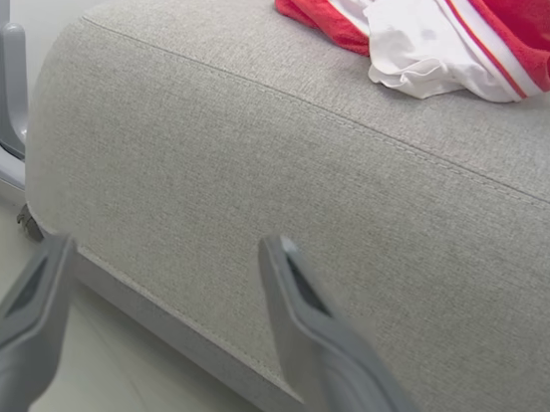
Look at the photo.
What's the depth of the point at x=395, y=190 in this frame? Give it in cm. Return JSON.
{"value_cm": 32.0}
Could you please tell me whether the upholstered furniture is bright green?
No, its fabric is a light grey.
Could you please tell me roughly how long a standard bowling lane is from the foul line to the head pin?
About 18 metres (60 feet).
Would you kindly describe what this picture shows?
Two grey gripper fingers are in front of a piece of furniture upholstered in light grey fabric, with red and white cloth lying on top of it.
